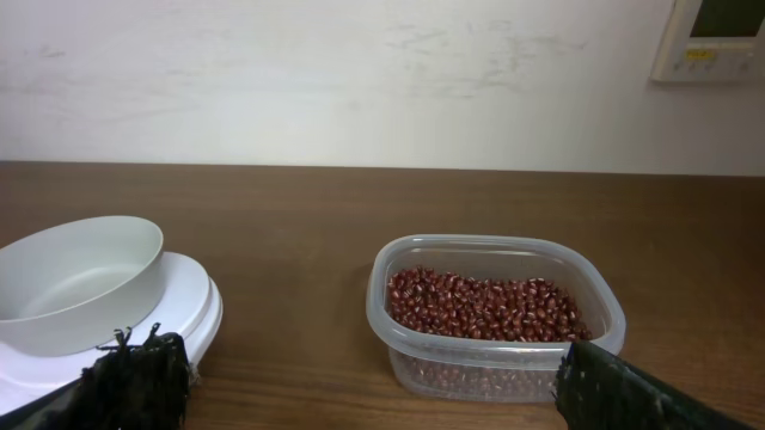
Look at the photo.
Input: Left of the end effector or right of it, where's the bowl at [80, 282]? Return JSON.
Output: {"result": "left"}
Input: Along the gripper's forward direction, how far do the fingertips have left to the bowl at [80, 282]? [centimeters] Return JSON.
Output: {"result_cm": 19.1}
